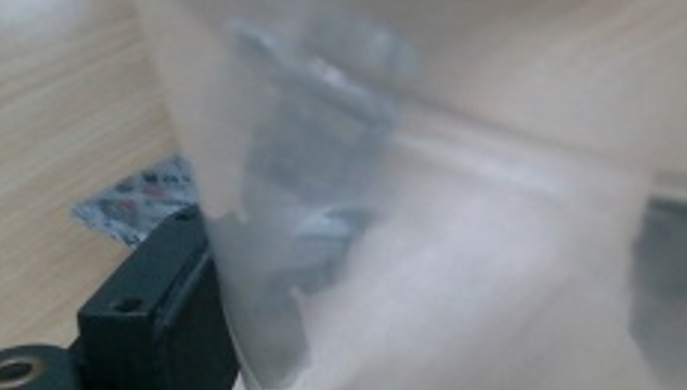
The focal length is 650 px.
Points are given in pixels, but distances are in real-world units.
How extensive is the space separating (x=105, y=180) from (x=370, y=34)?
0.090 m

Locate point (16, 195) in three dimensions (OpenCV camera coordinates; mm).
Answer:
(-92, 1, 193)

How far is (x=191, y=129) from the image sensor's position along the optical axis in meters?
0.203

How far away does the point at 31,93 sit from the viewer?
21.3 centimetres

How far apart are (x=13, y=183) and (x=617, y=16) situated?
0.604ft

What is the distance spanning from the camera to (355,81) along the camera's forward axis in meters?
0.202

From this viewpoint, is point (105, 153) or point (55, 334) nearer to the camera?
point (55, 334)

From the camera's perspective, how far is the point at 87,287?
6.92 inches

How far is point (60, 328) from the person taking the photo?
170mm

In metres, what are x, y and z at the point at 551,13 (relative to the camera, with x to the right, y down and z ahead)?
(0.064, -0.055, 0.197)

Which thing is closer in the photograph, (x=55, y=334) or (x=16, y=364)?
(x=16, y=364)

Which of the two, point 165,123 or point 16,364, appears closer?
point 16,364

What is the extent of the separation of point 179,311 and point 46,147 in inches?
5.64

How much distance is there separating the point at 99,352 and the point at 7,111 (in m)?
0.161

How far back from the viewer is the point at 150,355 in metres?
0.073

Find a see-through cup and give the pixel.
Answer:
[545, 266]

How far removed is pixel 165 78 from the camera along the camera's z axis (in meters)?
0.211

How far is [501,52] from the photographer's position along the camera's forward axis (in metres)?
0.199

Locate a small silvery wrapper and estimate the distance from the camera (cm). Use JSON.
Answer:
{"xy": [141, 203], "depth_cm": 16.5}
